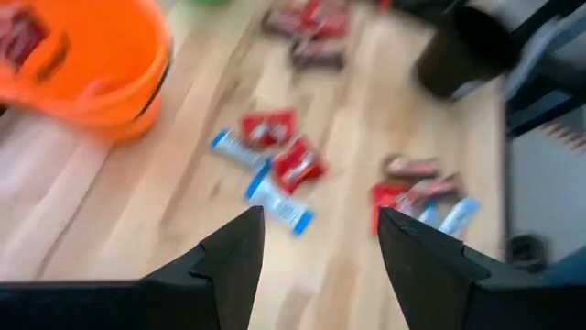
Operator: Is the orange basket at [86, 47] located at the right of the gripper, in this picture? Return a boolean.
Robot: false
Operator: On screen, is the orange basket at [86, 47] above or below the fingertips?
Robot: above
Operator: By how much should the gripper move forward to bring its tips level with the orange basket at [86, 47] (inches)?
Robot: about 11.6 in
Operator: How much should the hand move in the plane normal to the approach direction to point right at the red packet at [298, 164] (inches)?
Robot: left by 0.3 in, down by 3.2 in
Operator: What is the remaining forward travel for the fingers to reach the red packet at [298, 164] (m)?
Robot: about 0.296 m
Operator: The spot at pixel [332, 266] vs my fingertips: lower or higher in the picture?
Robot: lower
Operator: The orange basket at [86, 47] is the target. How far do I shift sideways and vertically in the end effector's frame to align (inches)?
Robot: left by 10.6 in, up by 2.8 in
